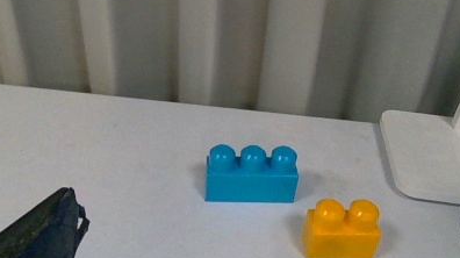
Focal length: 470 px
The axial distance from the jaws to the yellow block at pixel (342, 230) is 24 cm.
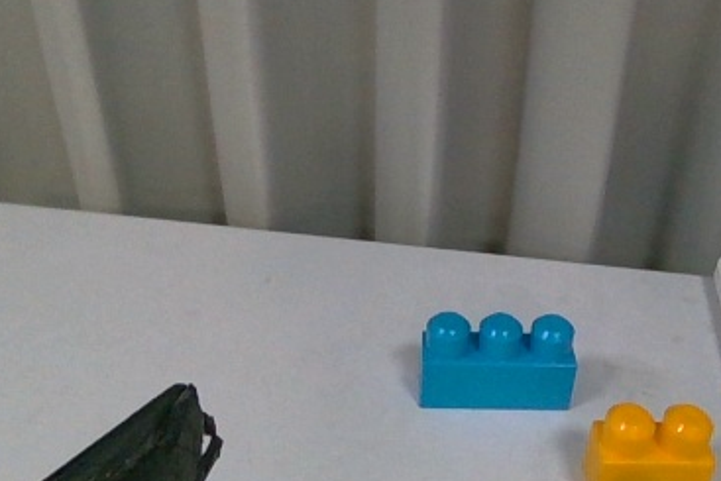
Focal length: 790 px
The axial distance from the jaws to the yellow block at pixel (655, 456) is 24 cm.
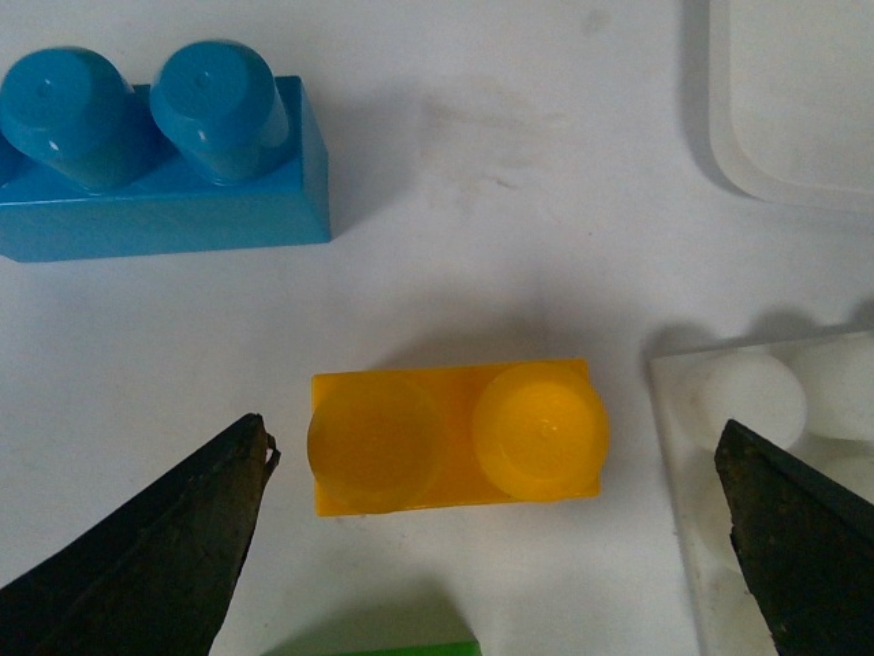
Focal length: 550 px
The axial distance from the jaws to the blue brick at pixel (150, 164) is 5 cm.
